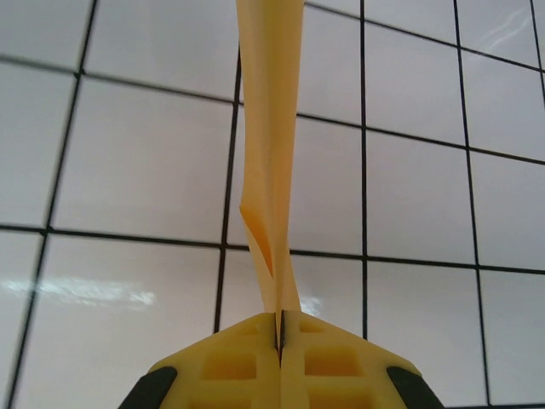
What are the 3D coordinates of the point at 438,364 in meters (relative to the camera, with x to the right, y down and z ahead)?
(0.119, 0.111, 0.237)

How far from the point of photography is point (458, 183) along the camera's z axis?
0.276 m

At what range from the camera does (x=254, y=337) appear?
0.078 meters

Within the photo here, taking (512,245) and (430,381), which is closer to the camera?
(430,381)

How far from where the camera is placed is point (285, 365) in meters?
0.066

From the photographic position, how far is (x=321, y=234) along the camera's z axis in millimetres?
233

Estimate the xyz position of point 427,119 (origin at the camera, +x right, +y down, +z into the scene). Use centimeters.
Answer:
(13.0, -7.4, 28.0)

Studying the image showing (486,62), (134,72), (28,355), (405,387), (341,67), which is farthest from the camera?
(486,62)

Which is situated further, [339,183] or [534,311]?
[534,311]

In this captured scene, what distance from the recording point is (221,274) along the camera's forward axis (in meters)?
0.209

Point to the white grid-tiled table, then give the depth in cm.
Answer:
[128,145], 20.9 cm

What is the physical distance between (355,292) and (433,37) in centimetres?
24.2

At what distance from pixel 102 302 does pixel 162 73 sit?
14.9 centimetres

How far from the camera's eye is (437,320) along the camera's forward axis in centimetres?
24.4

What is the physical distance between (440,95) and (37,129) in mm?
305

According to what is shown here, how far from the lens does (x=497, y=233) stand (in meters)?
0.276

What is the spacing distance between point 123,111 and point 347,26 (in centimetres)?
19.2

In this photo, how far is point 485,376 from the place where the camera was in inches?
9.68
